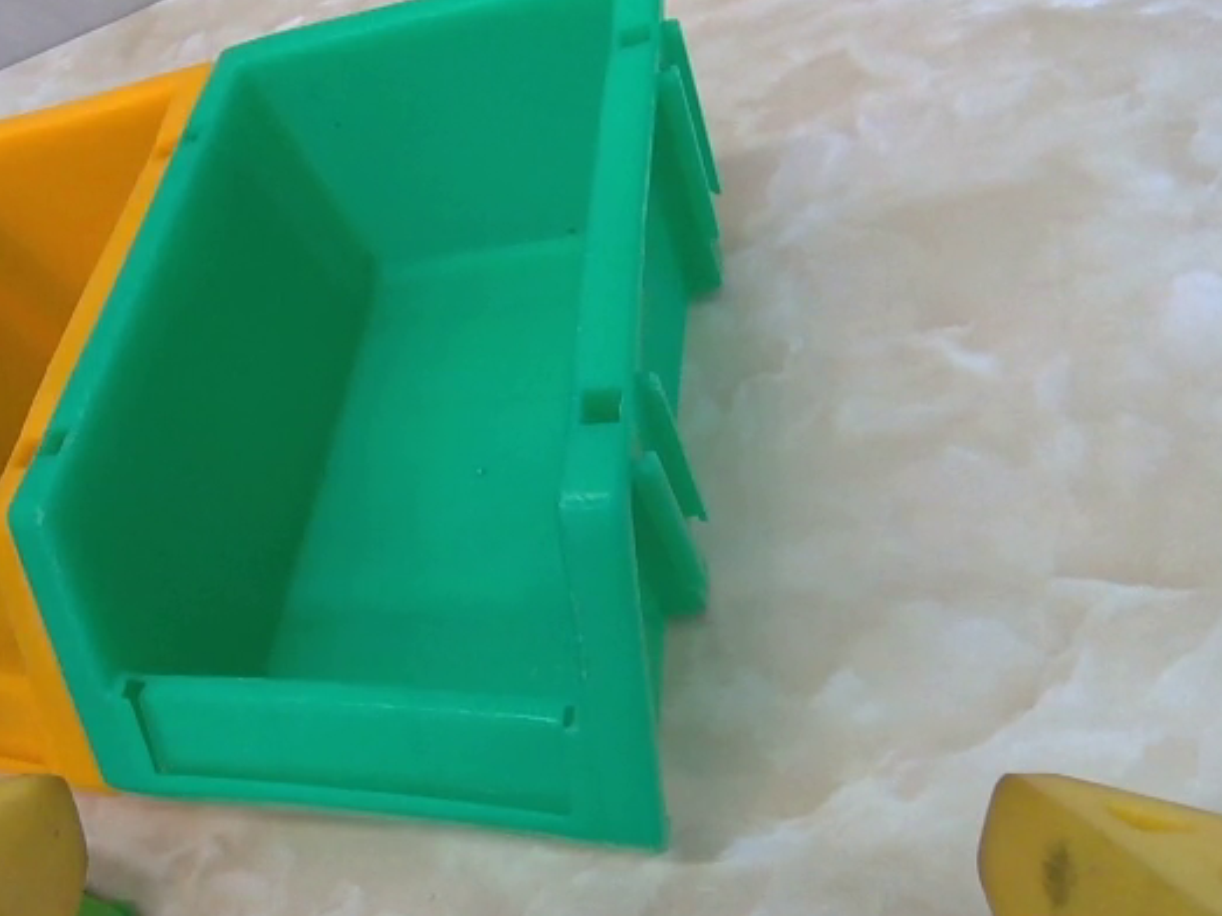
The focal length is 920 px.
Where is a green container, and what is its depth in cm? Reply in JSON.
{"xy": [358, 498], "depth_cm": 24.8}
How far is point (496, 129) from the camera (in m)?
0.238
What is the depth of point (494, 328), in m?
0.263
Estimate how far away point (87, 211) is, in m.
0.287
